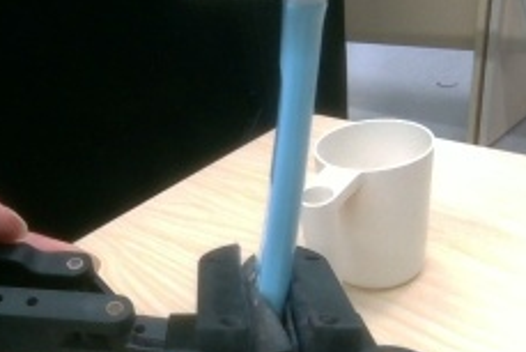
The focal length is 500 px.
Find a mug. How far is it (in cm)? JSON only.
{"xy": [370, 201], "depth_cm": 30.2}
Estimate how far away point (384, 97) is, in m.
2.196
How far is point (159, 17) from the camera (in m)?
0.665
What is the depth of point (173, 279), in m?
0.412
